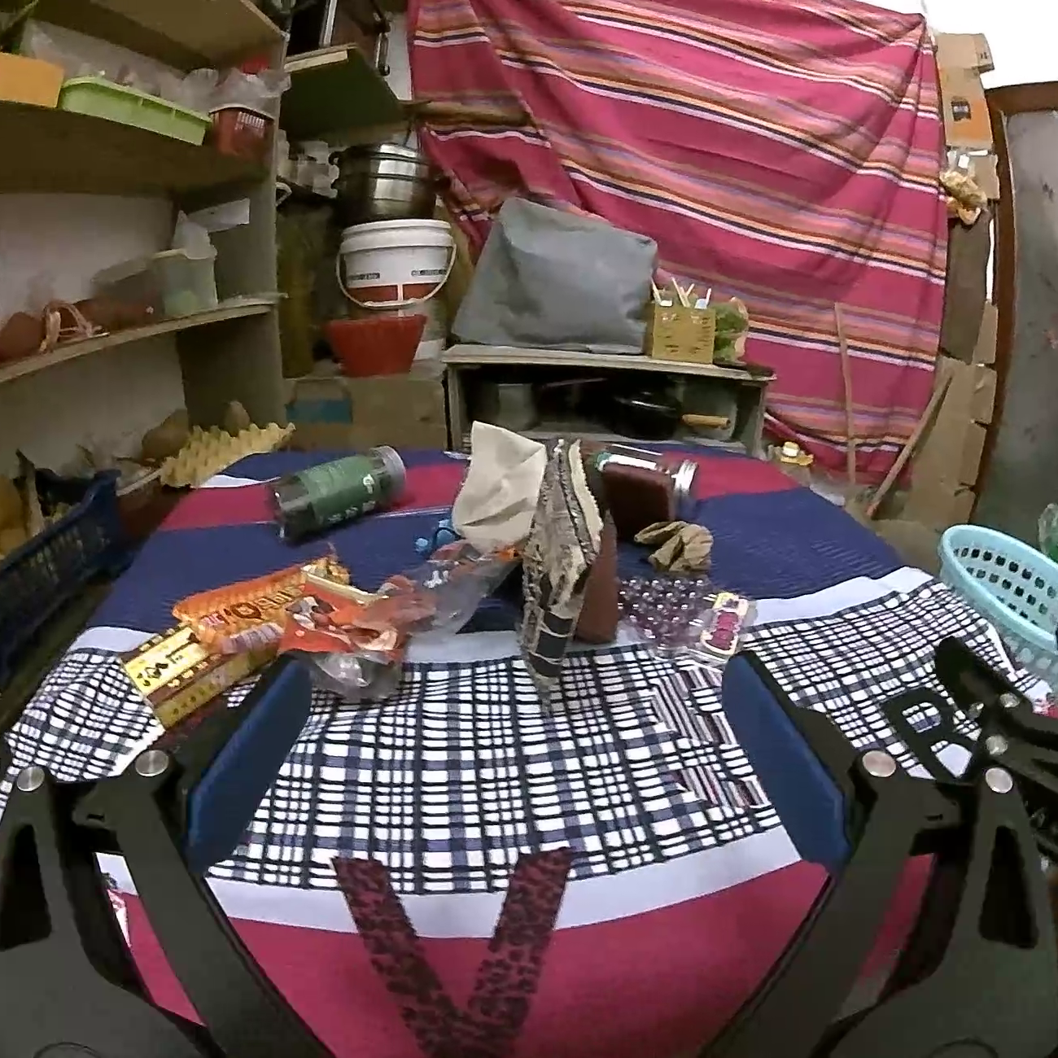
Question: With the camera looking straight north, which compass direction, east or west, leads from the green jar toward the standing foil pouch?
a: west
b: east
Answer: b

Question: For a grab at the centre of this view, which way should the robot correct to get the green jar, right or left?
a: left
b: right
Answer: a

